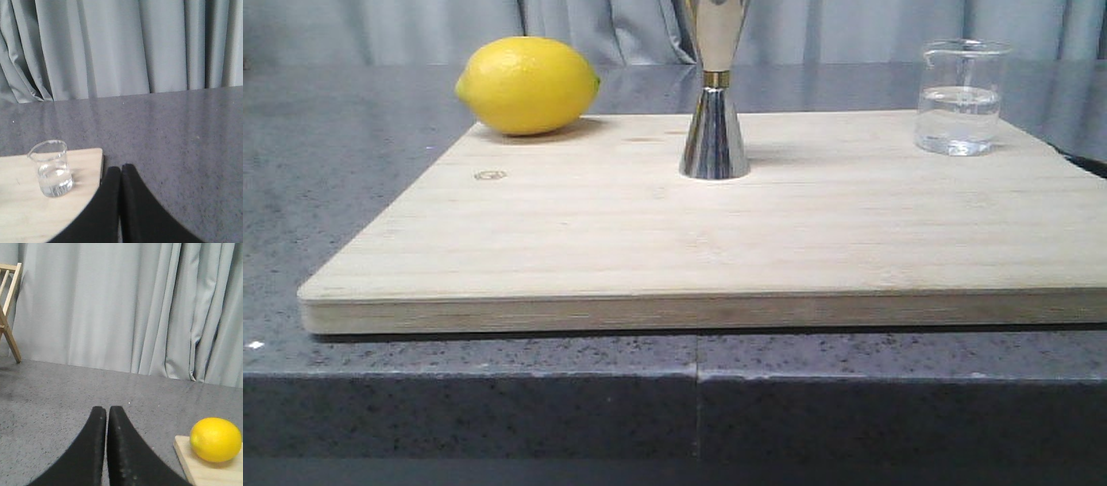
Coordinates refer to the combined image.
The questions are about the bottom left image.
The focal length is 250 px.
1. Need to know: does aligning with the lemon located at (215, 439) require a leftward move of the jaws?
No.
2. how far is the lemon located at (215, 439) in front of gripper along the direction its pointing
About 21.1 cm.
